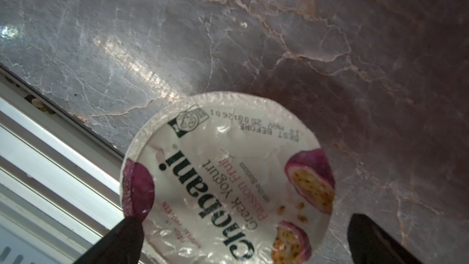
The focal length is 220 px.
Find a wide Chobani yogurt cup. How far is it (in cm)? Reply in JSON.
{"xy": [227, 178], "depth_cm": 10.0}
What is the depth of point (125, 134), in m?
0.155
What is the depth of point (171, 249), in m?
0.103
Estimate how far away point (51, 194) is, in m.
0.167
